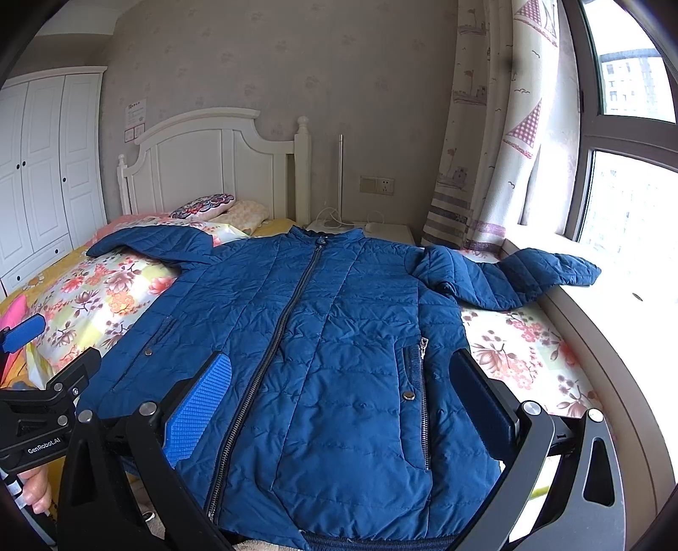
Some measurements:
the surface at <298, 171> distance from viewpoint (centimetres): 121.9
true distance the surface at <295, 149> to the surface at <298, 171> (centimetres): 11.6
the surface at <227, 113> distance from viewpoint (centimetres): 109.6
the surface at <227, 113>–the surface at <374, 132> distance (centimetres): 79.3
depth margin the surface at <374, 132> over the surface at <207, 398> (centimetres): 103.8
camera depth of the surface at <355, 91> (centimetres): 102.9
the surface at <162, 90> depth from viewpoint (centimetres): 104.6
